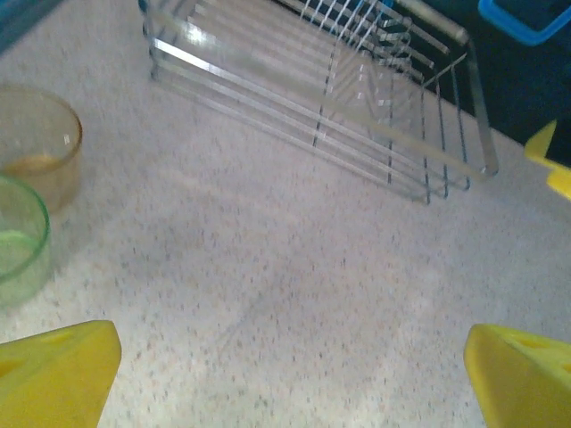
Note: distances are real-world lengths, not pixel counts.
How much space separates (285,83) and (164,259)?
19.6 cm

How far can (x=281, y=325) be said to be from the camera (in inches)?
12.64

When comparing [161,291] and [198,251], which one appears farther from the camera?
[198,251]

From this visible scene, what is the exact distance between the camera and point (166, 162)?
1.149 feet

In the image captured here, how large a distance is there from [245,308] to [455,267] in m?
0.292

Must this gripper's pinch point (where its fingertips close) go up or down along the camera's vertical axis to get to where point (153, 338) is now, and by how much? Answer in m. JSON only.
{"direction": "down", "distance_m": 0.065}

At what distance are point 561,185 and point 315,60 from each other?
1.199 feet

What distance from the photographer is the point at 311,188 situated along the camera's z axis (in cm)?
41.3

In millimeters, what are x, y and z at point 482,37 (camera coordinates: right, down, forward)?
(313, -281, 546)

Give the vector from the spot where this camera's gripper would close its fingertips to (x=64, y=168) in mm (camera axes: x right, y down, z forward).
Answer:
(-153, -66, 144)

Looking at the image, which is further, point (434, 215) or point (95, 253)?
point (434, 215)

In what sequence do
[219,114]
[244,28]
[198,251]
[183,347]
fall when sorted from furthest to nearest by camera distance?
[244,28] → [219,114] → [198,251] → [183,347]

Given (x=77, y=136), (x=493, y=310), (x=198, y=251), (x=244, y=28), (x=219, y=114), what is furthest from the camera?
(x=244, y=28)

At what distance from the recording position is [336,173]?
17.35 inches

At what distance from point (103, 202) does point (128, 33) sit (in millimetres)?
229

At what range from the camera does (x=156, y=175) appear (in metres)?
0.339

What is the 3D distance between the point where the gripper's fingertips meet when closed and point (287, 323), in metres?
0.242

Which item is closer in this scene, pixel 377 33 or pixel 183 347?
pixel 183 347

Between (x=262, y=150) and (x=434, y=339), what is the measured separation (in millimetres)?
289

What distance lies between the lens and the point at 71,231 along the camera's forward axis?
0.285 m

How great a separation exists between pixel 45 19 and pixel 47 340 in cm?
42.9

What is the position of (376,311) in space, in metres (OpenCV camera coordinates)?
(0.098, 0.105, 0.371)

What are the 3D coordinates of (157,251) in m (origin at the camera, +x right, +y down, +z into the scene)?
(-0.113, 0.034, 0.306)

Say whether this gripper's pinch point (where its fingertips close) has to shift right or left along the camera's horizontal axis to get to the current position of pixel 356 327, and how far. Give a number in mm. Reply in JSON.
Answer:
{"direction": "right", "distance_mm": 71}

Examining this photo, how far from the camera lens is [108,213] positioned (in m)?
0.304

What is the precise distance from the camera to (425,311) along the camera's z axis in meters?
0.398

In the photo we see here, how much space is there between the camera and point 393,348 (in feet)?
1.174
